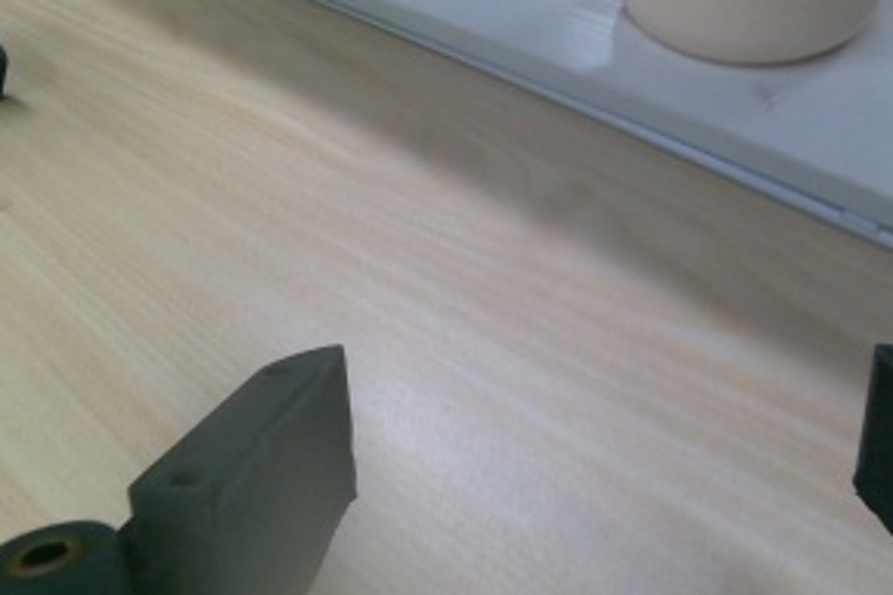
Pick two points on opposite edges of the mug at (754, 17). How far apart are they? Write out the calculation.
Physical size ≈ 7.1 cm
Edge pixels: (630, 17), (869, 17)
Size in pixels = 869 - 630 = 239 px
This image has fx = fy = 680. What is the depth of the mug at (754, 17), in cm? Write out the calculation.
Distance from the camera = focal length · physical size / size in pixels = 680 · 7.1 / 239 = 20.2 cm
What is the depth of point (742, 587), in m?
0.13
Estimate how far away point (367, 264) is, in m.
0.19
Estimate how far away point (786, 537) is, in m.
0.14
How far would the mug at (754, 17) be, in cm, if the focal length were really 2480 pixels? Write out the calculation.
Distance from the camera = focal length · physical size / size in pixels = 2480 · 7.1 / 239 = 73.7 cm
